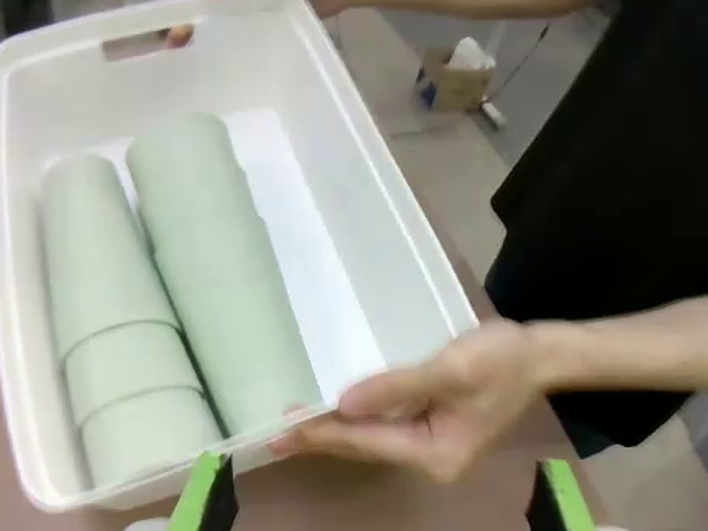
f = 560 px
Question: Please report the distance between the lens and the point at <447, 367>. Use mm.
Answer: Roughly 268 mm.

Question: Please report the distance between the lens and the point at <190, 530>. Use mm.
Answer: Roughly 109 mm.

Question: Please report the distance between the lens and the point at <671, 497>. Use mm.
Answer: Roughly 1483 mm.

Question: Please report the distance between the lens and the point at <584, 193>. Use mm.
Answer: Roughly 552 mm.

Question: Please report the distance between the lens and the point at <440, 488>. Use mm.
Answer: Roughly 494 mm.

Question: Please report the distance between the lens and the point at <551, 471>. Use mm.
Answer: Roughly 132 mm.

